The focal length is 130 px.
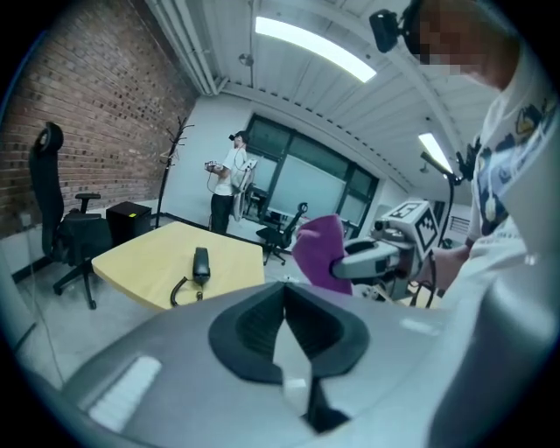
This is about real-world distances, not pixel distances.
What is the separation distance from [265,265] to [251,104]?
3.011 m

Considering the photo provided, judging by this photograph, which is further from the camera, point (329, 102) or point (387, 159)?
point (387, 159)

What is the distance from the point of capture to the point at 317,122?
223.4 cm

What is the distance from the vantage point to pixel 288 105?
208.1 centimetres

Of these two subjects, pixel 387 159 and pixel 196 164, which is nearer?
pixel 196 164

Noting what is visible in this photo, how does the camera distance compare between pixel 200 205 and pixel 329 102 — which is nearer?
pixel 329 102

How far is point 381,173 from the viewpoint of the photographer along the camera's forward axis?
2.800 meters

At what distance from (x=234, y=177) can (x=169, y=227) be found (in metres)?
1.194

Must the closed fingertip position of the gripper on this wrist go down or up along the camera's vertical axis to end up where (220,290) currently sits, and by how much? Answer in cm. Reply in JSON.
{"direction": "down", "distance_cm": 18.4}

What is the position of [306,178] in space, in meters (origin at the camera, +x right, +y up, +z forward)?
(0.547, 0.890, 2.844)

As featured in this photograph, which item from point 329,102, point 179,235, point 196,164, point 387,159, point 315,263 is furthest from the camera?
point 387,159

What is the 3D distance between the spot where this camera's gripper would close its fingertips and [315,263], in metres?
0.064

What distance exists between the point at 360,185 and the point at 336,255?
144.32 inches

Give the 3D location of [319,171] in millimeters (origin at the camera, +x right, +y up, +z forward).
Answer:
(861, 1093, 2858)

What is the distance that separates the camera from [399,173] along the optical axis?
2760mm

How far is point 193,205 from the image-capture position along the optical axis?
230.1cm

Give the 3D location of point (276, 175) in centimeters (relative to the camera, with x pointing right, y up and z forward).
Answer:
(-12.7, 91.9, 270.7)

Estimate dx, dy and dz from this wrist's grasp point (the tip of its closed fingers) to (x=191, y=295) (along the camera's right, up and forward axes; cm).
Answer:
(-27.3, -17.0, 19.9)

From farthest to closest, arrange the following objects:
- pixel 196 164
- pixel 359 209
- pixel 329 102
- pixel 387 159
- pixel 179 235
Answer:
pixel 359 209
pixel 387 159
pixel 196 164
pixel 329 102
pixel 179 235

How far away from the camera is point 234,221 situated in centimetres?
252.5

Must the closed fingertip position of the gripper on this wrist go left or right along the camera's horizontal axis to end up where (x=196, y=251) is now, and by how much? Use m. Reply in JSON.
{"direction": "left", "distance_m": 0.336}

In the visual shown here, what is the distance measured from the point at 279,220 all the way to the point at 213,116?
253.2 cm

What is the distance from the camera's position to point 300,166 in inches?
109.08

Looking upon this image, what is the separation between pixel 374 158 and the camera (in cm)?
257.3

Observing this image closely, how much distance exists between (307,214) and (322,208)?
396 millimetres

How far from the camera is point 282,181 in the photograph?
108.93 inches

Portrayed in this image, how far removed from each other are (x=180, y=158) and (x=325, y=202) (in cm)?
324.3
